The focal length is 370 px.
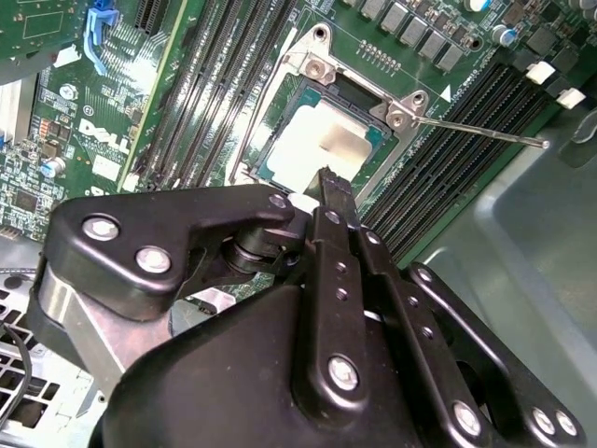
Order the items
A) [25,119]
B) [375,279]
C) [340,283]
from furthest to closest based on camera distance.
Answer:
1. [25,119]
2. [375,279]
3. [340,283]

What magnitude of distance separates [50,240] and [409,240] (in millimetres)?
193

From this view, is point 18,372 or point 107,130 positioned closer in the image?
point 107,130

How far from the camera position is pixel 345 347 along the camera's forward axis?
0.069 meters

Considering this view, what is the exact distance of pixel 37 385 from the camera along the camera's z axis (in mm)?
230

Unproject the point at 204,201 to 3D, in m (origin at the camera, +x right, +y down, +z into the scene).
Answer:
(-0.024, -0.005, 0.097)

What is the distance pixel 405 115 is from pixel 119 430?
0.550 ft

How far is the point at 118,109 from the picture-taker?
18.3 centimetres

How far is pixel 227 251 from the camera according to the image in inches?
4.40

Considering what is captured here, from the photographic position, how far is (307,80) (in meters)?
0.171

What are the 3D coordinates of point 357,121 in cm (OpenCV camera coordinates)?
(2.9, -4.8, 17.9)

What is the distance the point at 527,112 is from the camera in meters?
0.176

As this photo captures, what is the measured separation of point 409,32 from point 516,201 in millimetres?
100

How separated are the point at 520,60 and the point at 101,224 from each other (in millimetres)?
164

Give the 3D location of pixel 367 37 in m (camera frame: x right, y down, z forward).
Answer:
(0.031, -0.082, 0.163)

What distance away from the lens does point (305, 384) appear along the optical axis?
0.061 m

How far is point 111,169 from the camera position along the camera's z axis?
202 mm

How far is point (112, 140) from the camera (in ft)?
0.632

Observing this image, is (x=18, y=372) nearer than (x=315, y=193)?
No

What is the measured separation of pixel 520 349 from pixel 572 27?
5.51 inches

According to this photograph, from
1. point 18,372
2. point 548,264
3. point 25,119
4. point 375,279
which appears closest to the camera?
point 375,279

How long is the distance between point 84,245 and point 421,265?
0.102m
